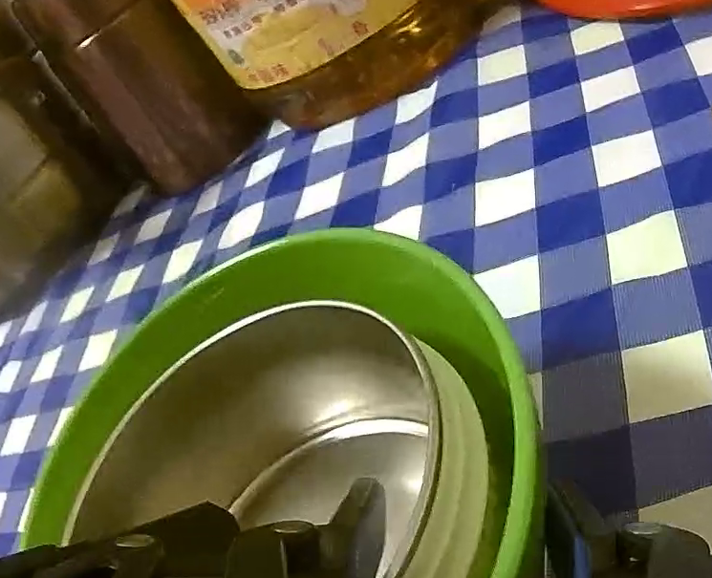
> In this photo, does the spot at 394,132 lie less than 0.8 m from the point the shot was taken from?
Yes.
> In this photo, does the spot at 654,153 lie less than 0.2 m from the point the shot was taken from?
No.
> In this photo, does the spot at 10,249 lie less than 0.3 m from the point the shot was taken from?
No.
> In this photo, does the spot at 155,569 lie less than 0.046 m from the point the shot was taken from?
No.
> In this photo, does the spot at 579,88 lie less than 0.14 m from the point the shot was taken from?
No.
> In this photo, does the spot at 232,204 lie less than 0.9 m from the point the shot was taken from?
Yes.
